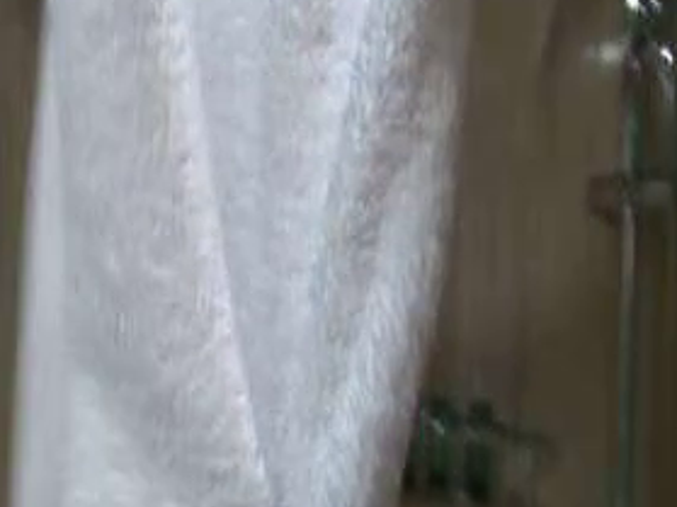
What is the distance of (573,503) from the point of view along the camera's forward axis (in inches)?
38.12

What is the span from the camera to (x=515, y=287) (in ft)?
3.60

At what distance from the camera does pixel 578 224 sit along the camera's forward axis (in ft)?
3.28

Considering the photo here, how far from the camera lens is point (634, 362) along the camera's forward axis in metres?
0.89

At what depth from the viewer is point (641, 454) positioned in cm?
87.6

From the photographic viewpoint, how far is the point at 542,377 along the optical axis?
103.3cm

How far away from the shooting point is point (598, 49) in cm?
97.7

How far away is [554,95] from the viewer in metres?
1.05

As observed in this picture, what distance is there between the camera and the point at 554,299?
40.28 inches
